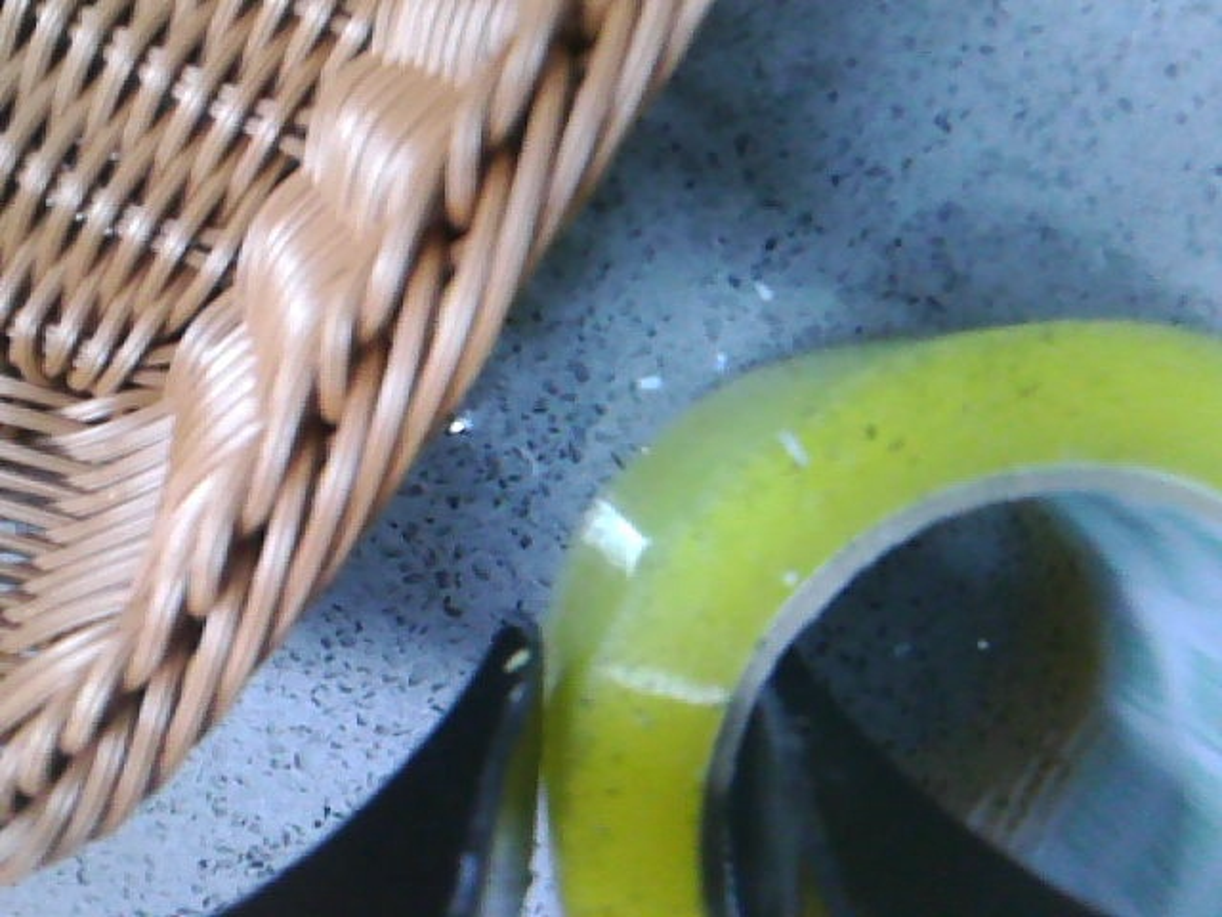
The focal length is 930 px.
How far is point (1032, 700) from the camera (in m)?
0.17
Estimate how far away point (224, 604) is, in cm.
9.5
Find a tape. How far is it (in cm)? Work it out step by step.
Location: (829, 457)
Edges: (544, 774), (1153, 324)
Span in pixels = √((1153 - 544)² + (774 - 324)²) = 757 px
Actual span ≈ 7.5 cm
Distance = focal length × actual span / span in pixels = 930 × 7.5 / 757 = 9.2 cm
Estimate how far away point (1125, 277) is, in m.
0.16
